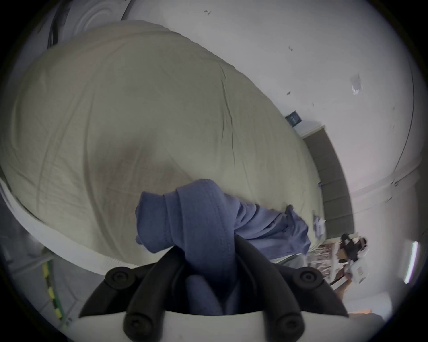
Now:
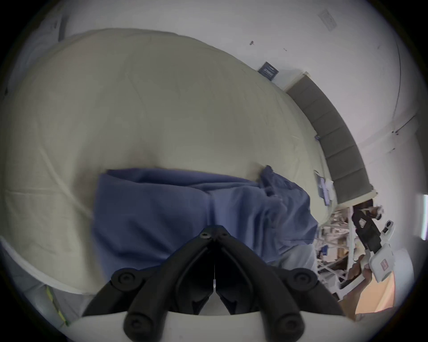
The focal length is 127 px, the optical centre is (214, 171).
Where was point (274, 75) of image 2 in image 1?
[297, 123]
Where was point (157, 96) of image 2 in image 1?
[247, 154]
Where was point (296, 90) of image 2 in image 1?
[312, 140]
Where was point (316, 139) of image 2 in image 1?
[318, 186]
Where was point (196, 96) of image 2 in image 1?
[262, 157]
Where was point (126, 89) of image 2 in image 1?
[232, 143]
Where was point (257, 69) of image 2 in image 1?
[285, 115]
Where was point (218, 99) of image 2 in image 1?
[270, 158]
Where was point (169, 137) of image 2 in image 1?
[255, 184]
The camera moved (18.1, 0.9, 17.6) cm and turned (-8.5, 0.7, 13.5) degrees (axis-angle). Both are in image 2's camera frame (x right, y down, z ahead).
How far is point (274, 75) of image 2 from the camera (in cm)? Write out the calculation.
Same point in image 1: (297, 123)
Lens distortion: too large to triangulate
Estimated depth ≈ 89.5 cm
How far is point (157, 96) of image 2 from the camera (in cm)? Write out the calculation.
Same point in image 1: (247, 154)
Lens distortion: too large to triangulate
Estimated depth ≈ 19.1 cm
